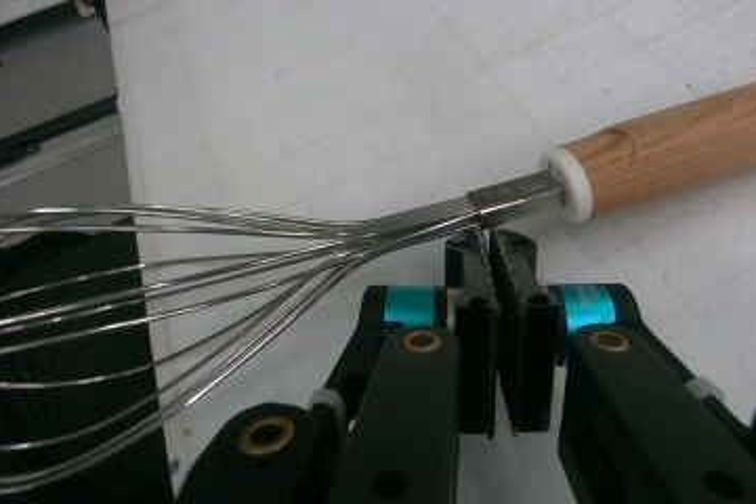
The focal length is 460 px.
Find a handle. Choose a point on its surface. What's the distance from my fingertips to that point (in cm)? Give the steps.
Where the fingertips would meet: at (475, 277), depth ≈ 11.2 cm
Handle: at (696, 141), depth ≈ 10.7 cm
Forward = object depth - fingertip depth = 10.7 - 11.2 = -0.5 cm
Right of the fingertips ≈ 5.2 cm
Down from the fingertips ≈ -3.2 cm
Straight-line distance = sqrt(forward^2 + right^2 + down^2) = sqrt((-0.5)^2 + 5.2^2 + (-3.2)^2) = 6.1 cm
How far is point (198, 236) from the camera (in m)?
0.133
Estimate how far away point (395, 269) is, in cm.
10.5
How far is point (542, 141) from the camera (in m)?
0.134
